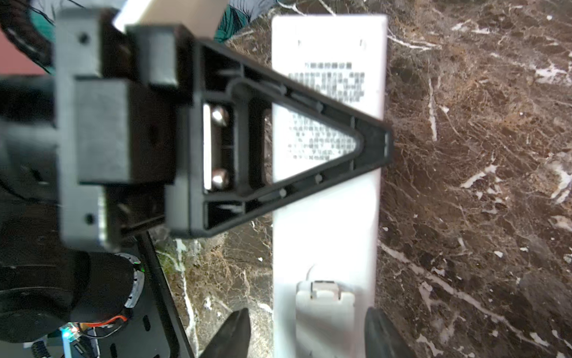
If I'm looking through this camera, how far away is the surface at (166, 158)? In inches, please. 3.4
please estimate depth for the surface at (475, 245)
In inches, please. 8.4
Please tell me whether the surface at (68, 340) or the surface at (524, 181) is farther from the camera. surface at (68, 340)
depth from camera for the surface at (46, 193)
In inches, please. 4.3
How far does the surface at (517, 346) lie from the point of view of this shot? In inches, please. 7.0
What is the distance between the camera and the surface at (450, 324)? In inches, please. 7.8
